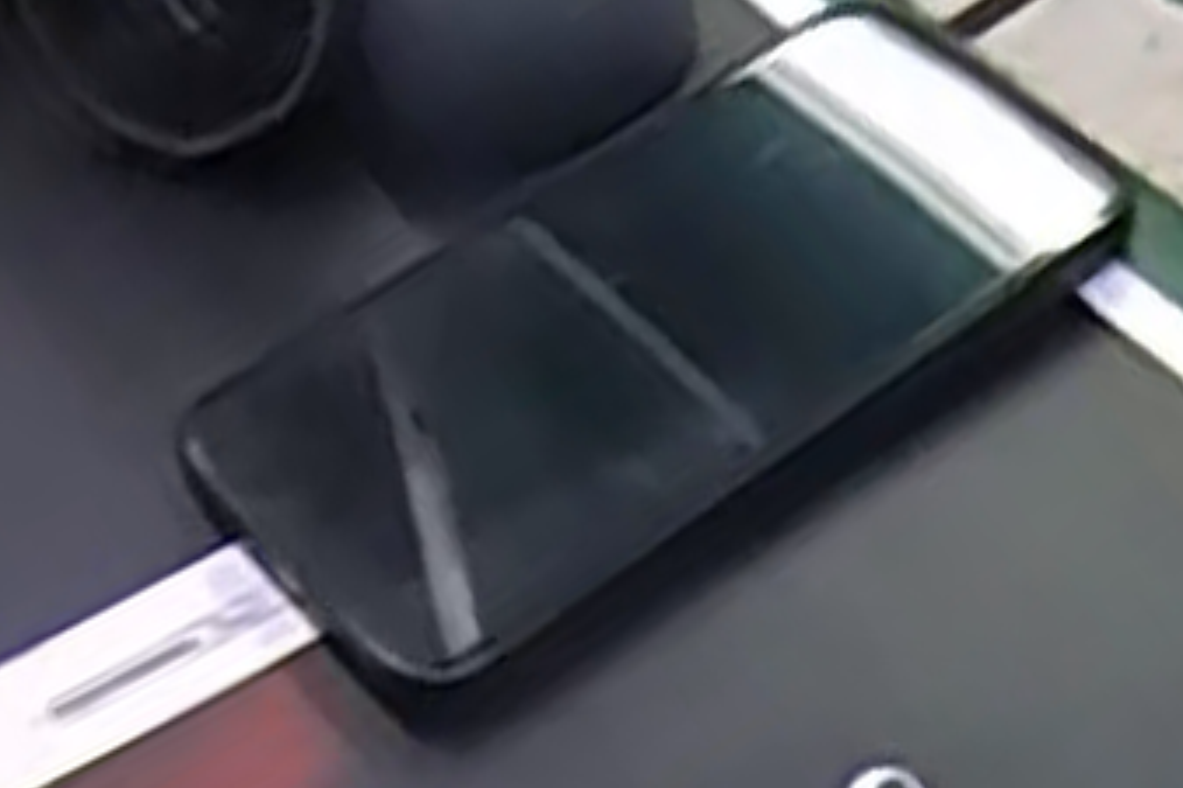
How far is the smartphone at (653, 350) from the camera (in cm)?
42.0
